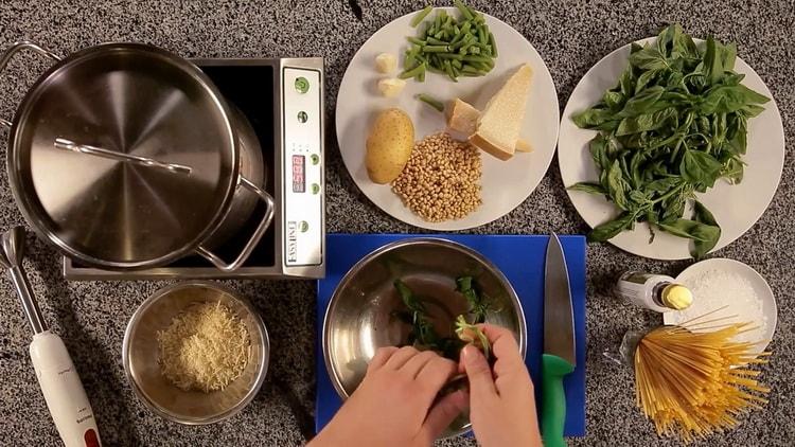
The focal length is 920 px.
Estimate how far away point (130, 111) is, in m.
0.91
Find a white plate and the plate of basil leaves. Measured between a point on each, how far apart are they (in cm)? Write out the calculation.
White plate: pixel (714, 199), depth ≈ 124.0 cm
Plate of basil leaves: pixel (670, 147), depth ≈ 118.1 cm
Offset in the image plane ≈ 10.1 cm
Depth offset = 124.0 − 118.1 = 5.9 cm
Straight-line distance = √(offset in the image plane² + depth offset²) = √(10.1² + 5.9²) = 11.7 cm
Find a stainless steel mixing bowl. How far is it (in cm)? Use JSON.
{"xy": [381, 300], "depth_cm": 119.5}
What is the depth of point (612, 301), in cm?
125.5
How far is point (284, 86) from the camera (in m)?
1.05
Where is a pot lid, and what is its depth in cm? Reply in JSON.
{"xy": [123, 156], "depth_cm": 88.6}
